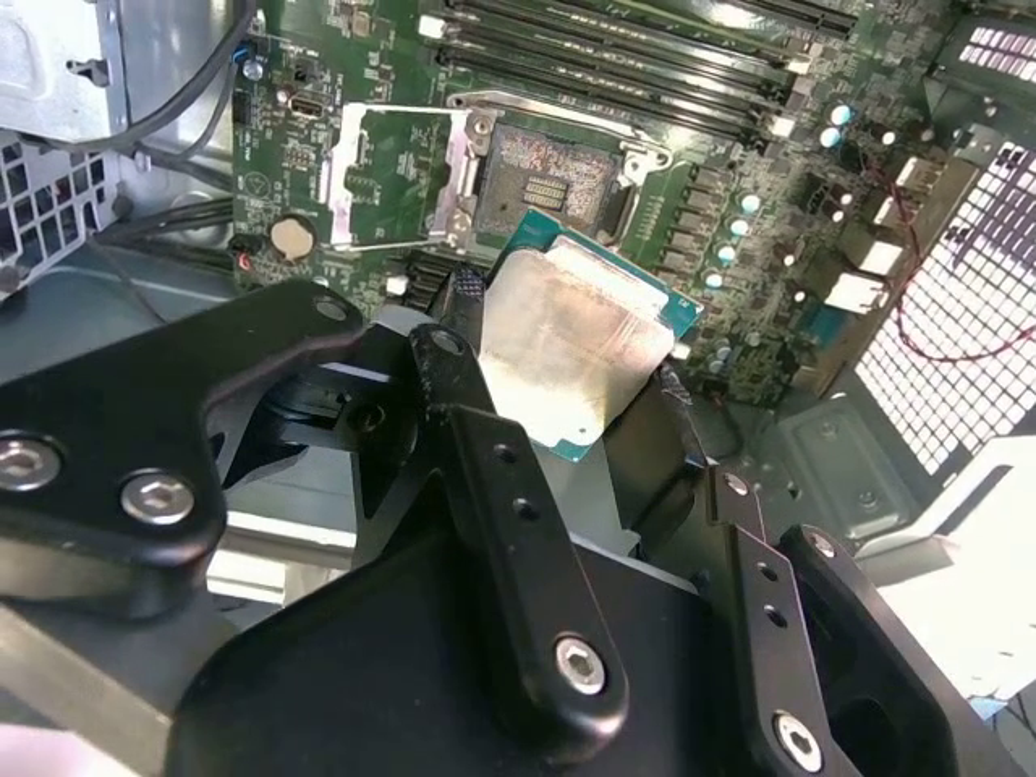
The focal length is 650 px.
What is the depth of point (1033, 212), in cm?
22.8
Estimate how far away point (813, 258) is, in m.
0.31
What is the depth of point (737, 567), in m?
0.09
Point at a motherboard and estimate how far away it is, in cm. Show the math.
Position in the image: (706, 136)
Opposite edges: (235, 203), (886, 203)
Size in the image = 886 - 235 = 651 px
Real size ~ 30.0 cm
Distance = focal length * real size / size in the image = 650 * 30.0 / 651 = 30.0 cm
